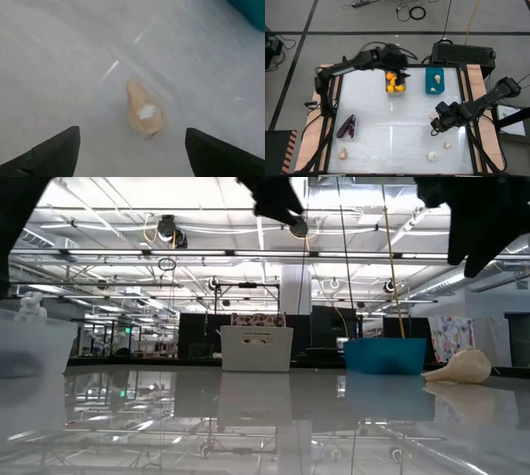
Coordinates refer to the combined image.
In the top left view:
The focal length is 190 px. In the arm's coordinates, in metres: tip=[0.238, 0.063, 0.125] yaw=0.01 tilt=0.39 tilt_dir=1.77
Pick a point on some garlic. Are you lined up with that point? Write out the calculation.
Garlic: pixel (145, 111)
Spot straight below the gripper: (133, 117)
Offset right in the image ≈ 0.014 m
Offset up in the image ≈ 0.008 m
Image right, in the arm's axes = (cos(yaw), sin(yaw)) = (cos(0.01), sin(0.01)) = (1.000, 0.010)
Image up, in the arm's axes = (-sin(yaw), cos(yaw)) = (-0.010, 1.000)
Move = offset right · image right + offset up · image up = 0.014 · (1.000, 0.010) + 0.008 · (-0.010, 1.000) = (0.014, 0.008) m
Goal = tip + move = (0.238, 0.063) + (0.014, 0.008) = (0.252, 0.071) m
Length of the move = √(0.014² + 0.008²) = 0.016 m
Lined up (within 0.02 m)? 0.016 < 0.02, so yes
